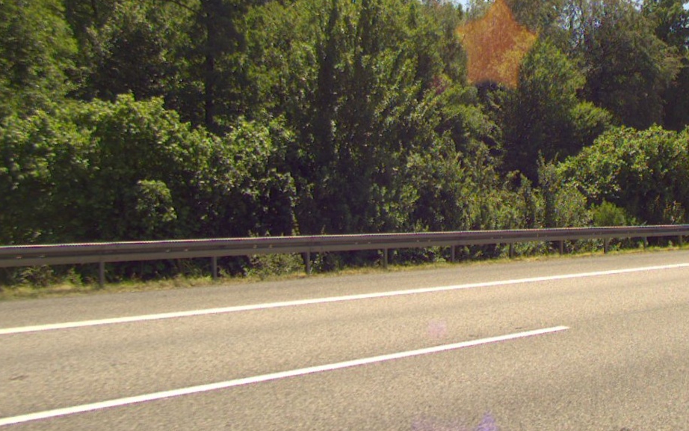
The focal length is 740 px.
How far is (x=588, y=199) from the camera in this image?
28.0 m

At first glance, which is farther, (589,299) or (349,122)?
(349,122)

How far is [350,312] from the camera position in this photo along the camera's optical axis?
9704mm

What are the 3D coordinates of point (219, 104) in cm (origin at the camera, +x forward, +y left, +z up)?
(3653, 591, 515)

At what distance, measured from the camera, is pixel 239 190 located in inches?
732

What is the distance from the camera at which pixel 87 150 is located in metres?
17.5

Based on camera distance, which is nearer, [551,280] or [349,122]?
[551,280]

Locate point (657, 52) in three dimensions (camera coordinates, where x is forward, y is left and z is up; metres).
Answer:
(62.94, -27.80, 13.99)

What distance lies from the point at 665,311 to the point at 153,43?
32.9m

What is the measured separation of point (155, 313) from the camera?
9.82 metres

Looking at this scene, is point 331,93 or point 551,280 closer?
point 551,280

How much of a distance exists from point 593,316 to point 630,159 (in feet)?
67.7

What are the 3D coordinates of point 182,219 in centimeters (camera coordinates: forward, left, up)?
(1837, 381, -8)

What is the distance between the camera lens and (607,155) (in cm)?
2841

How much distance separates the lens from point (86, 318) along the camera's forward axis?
31.2ft

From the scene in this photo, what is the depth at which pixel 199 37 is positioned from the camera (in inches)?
1481

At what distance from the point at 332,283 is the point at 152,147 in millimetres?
7582

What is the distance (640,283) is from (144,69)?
96.5 feet

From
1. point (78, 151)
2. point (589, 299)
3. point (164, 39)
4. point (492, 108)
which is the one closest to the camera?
point (589, 299)

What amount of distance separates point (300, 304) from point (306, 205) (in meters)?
9.00

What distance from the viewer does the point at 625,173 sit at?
2791cm

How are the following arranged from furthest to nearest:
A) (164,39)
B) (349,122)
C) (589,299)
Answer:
(164,39) → (349,122) → (589,299)

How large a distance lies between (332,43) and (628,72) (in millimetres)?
47010
